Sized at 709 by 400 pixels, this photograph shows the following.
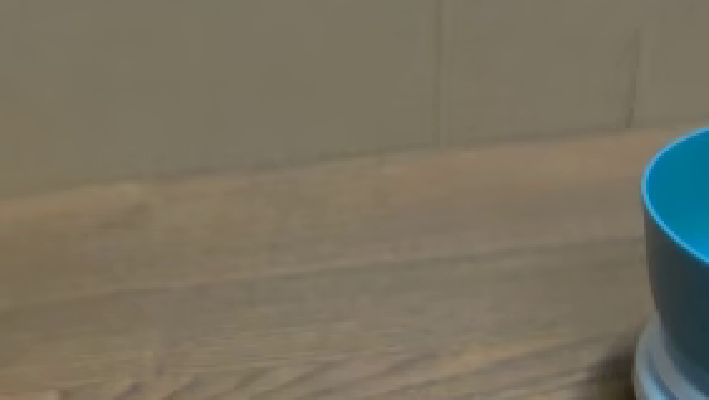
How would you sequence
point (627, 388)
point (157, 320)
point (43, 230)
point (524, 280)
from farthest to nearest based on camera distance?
point (43, 230) → point (524, 280) → point (157, 320) → point (627, 388)

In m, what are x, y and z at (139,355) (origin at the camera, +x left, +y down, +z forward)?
(0.111, 0.080, 0.405)

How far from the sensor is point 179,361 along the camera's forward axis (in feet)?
1.31

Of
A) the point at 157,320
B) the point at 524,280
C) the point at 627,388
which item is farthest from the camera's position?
the point at 524,280

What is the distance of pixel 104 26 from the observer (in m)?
0.56

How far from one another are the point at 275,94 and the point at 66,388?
0.956ft

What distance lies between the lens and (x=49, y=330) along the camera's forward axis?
429mm

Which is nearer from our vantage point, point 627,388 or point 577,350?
point 627,388

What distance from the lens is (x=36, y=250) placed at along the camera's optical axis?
0.51m

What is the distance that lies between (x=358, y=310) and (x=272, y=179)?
0.602 feet

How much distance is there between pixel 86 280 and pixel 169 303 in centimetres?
6.4

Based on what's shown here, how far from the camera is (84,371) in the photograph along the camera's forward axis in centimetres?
39.5

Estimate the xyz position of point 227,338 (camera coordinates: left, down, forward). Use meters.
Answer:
(0.067, 0.072, 0.418)

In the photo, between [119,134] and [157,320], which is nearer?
[157,320]

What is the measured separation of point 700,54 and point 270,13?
0.32 metres

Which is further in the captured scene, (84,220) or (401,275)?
(84,220)

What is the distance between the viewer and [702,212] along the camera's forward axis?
373 mm

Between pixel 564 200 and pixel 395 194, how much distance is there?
0.351 ft

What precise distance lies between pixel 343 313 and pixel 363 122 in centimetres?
22.2

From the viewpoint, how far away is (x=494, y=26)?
2.019 feet

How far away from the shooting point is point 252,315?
437 millimetres

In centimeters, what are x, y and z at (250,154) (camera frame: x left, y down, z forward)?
(8.0, -3.3, 62.0)

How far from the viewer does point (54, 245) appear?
0.52m
